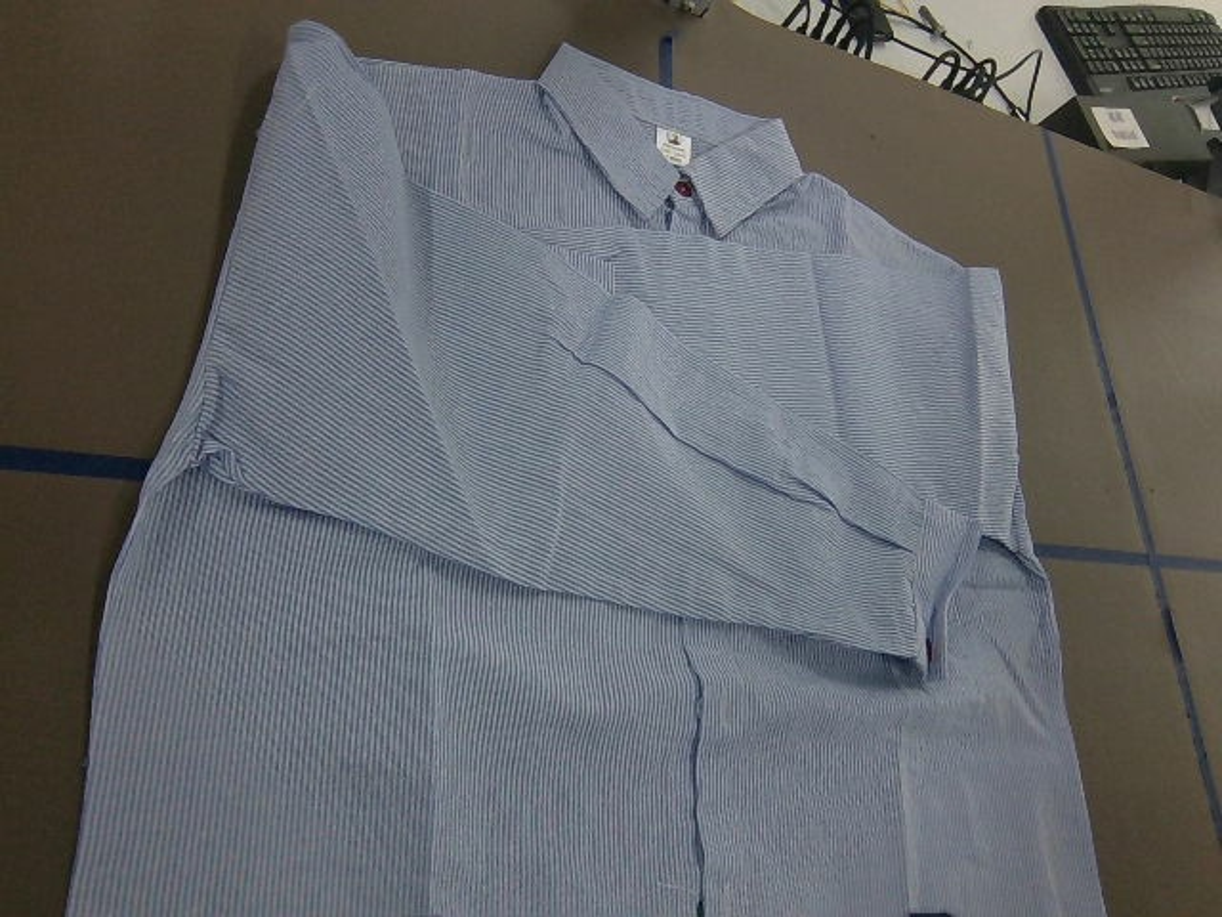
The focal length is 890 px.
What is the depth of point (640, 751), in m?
0.430
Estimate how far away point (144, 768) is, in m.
0.338
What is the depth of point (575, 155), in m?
0.539
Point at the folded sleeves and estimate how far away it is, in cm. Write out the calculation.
Pixel: (632, 476)
Edges: (228, 255), (877, 463)
Size in the image = sqrt((877 - 228)^2 + (463 - 255)^2) = 682 px
Real size ≈ 38.6 cm
Depth = focal length * real size / size in the image = 890 * 38.6 / 682 = 50.4 cm
